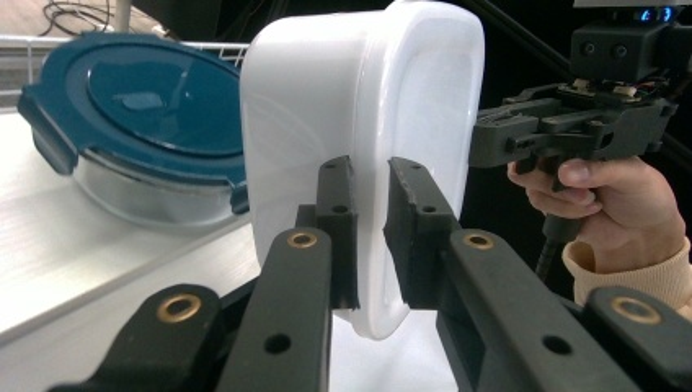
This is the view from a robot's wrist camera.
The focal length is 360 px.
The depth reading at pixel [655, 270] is 27.9 centimetres.
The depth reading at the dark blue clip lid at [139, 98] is 21.1 centimetres.
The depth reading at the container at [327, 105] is 12.9 centimetres.
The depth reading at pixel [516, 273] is 6.5 centimetres.
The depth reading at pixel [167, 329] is 5.4 centimetres.
